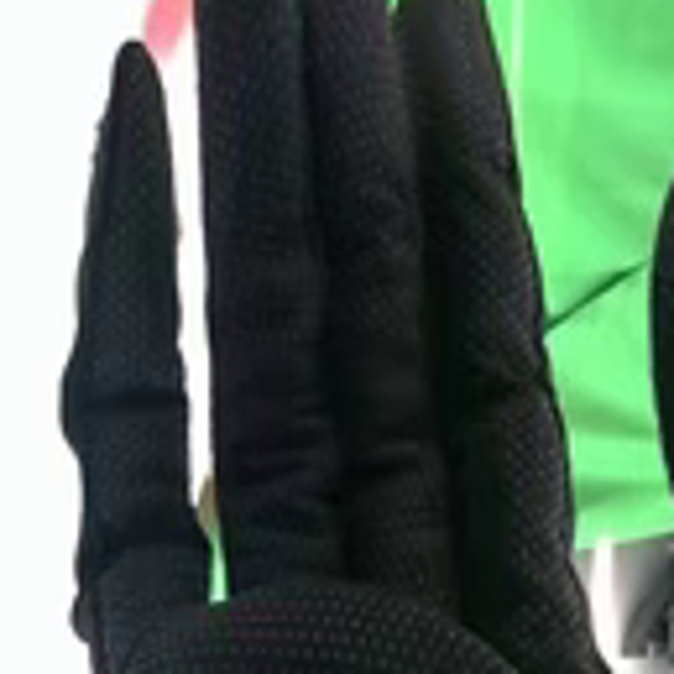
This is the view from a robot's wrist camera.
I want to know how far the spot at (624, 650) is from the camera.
1.997 m
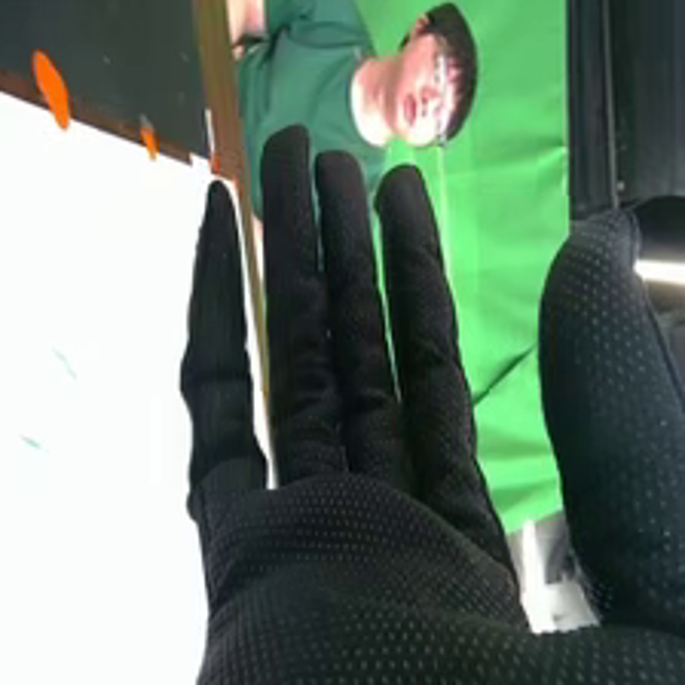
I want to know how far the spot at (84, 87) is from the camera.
0.195 m
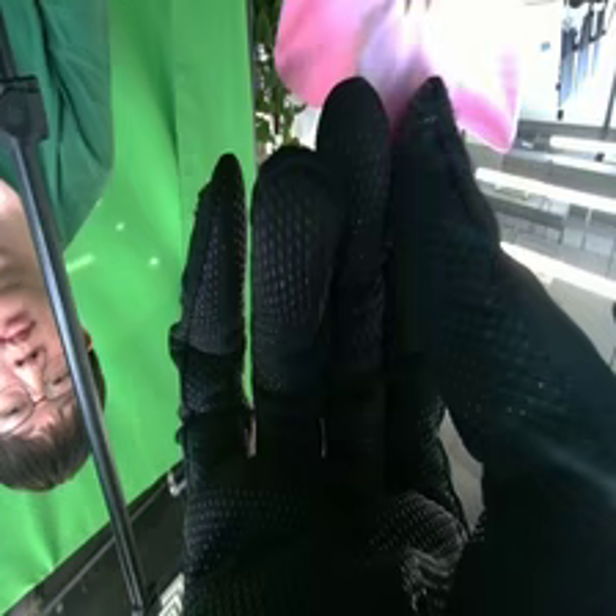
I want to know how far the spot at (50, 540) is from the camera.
0.779 m
